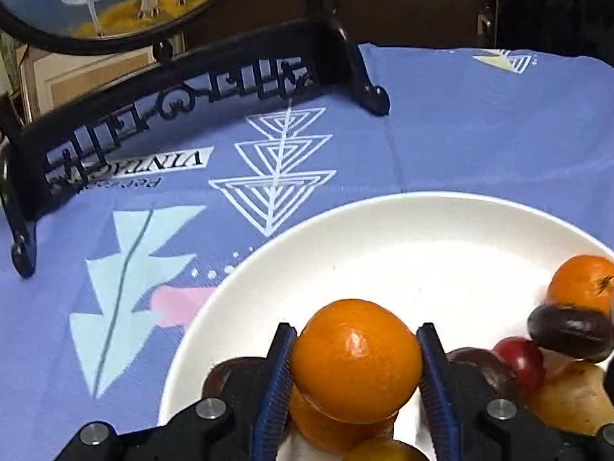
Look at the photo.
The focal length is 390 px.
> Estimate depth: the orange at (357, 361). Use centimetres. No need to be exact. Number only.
10
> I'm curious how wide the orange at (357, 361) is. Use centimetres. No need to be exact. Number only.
4
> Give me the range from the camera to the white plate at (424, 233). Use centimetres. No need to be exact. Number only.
23
